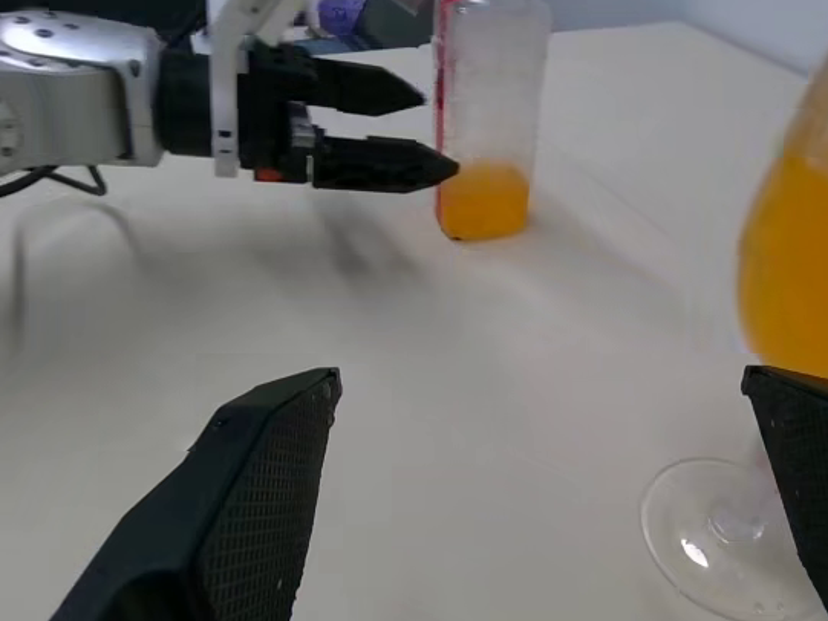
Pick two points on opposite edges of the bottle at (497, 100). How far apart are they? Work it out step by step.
Actual size ≈ 5.7 cm
Endpoints: (436, 100), (539, 100)
Apparent size = 539 - 436 = 103 px
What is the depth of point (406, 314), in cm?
31.4
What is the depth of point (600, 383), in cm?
28.6
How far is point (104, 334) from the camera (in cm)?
28.7
